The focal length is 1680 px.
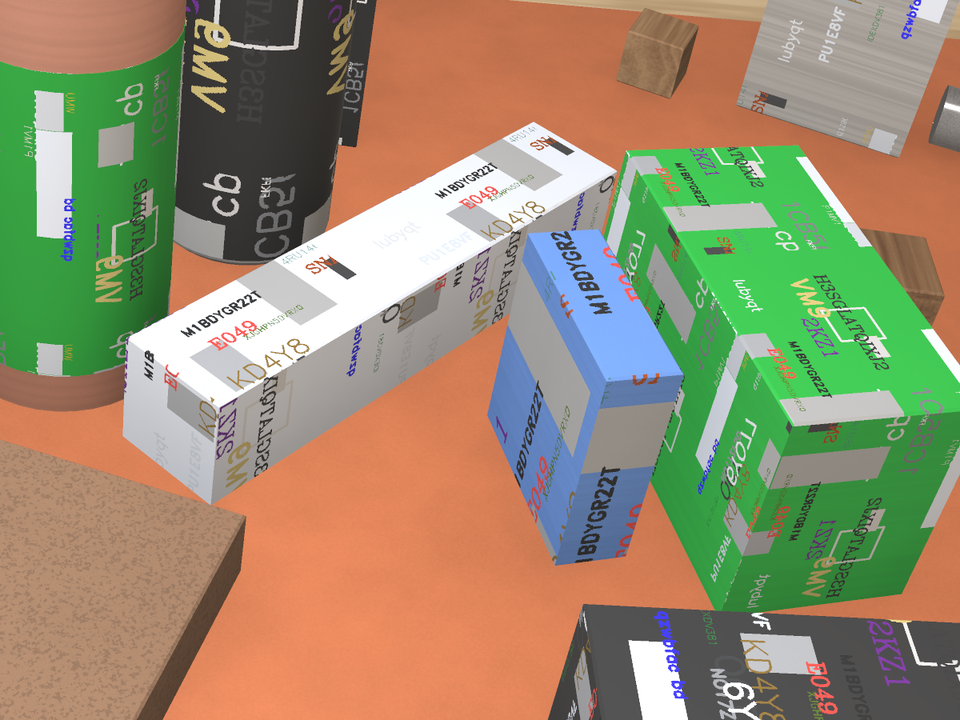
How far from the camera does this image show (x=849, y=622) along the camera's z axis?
43.7cm

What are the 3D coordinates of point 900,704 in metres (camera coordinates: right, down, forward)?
(0.105, 0.086, 0.419)

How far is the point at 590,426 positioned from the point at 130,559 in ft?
0.440

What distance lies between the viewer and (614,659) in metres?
0.415

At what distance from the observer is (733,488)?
49.6 cm

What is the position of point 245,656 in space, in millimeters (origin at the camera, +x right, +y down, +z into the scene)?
(-66, 83, 472)

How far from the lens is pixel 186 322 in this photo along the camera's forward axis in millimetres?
511

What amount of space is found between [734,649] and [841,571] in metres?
0.102

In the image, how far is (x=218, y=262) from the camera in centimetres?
60.4

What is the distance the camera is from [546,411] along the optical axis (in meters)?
0.513

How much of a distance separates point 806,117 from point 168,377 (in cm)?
35.7

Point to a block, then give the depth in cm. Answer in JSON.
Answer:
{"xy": [657, 53], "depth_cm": 73.3}

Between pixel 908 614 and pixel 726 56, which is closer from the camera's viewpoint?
pixel 908 614

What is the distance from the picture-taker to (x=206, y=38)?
1.784ft

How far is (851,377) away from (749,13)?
0.418m

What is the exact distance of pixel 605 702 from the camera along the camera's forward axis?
40.4cm

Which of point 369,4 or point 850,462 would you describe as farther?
point 369,4

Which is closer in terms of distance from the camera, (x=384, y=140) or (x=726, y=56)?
(x=384, y=140)
